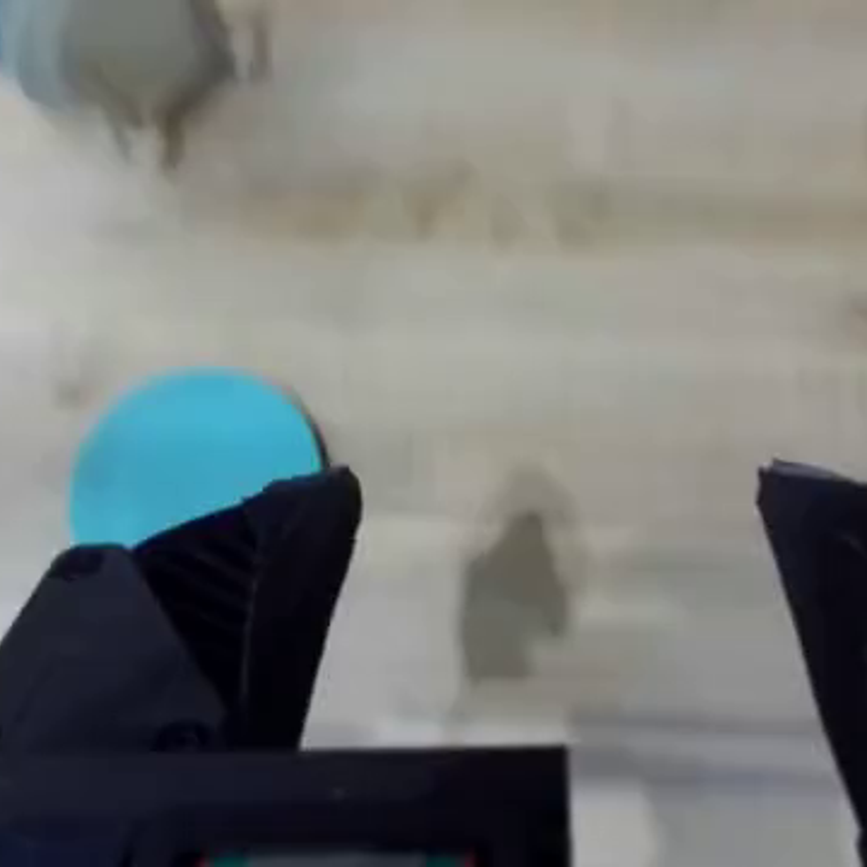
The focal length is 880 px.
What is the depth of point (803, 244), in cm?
42.5
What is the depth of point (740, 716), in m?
0.38
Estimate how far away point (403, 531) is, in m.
0.40
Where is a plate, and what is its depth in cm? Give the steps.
Location: (184, 453)
Edge pixels: (70, 490), (294, 401)
Size in pixels = sqrt((294 - 70)**2 + (490 - 401)**2) = 241 px
Actual size ~ 10.8 cm
Depth = focal length * actual size / size in pixels = 880 * 10.8 / 241 = 39.4 cm
